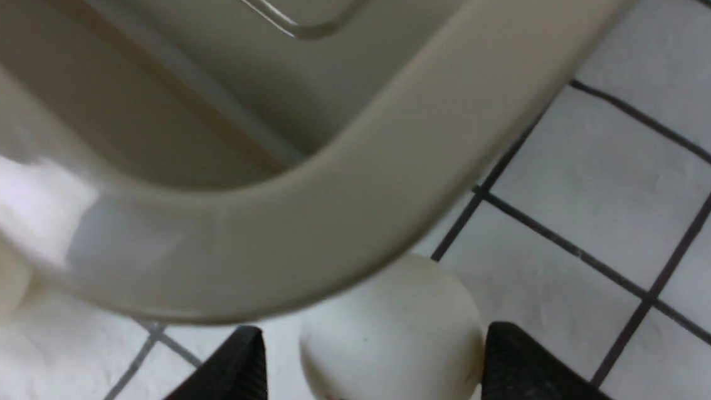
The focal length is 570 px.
Say the depth of point (167, 262). I need it in centimeters. 6.6cm
Checking: how far is point (121, 261) from my camera right now, in centimeters? 6.6cm
How far is point (663, 218) from me, looking through this camera, in centimeters? 15.0cm
between point (119, 394) and point (463, 88) which is further from camera point (119, 394)
what depth is point (278, 55) at
I need it in centimeters. 16.7cm
